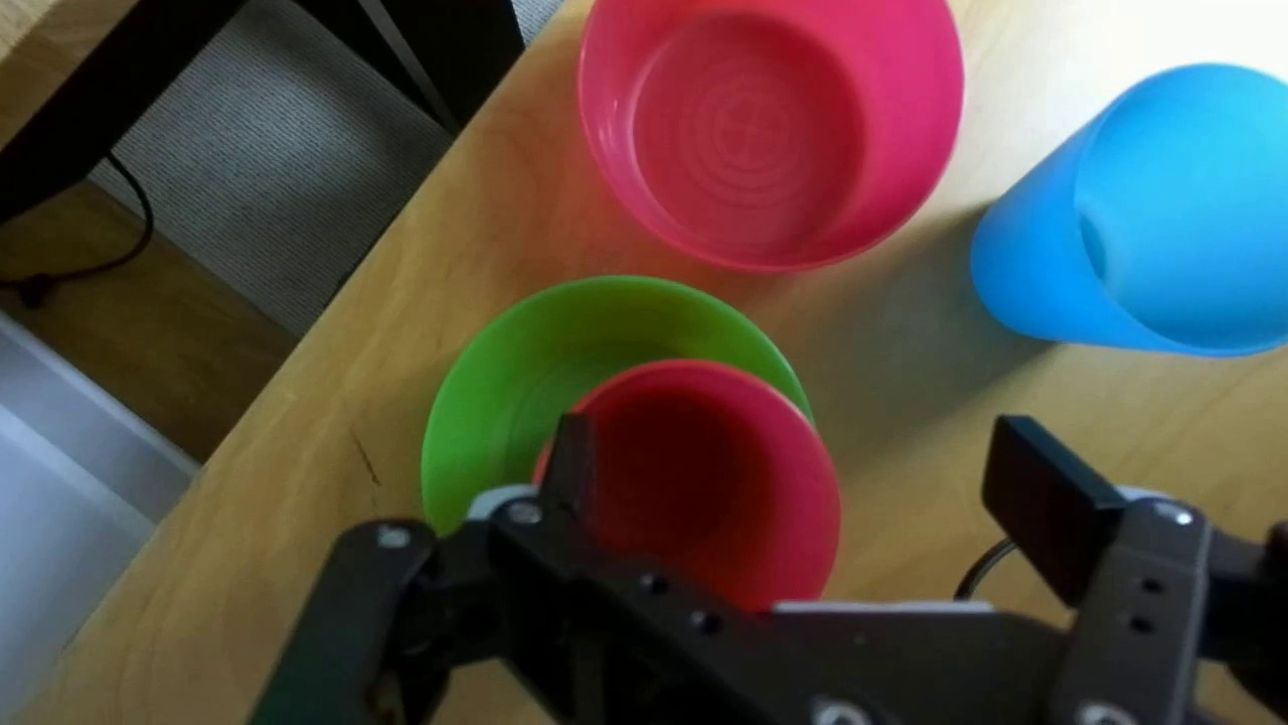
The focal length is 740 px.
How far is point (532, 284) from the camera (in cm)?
26.8
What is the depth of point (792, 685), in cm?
7.2
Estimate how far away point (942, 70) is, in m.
0.23
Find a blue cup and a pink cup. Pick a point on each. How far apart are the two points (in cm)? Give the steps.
Blue cup: at (1187, 221), depth ≈ 23.8 cm
Pink cup: at (774, 515), depth ≈ 21.7 cm
Difference across the image ≈ 16.4 cm
Depth difference = 23.8 - 21.7 = 2.1 cm
Straight-line distance = √(difference across the image² + depth difference²) = √(16.4² + 2.1²) = 16.5 cm
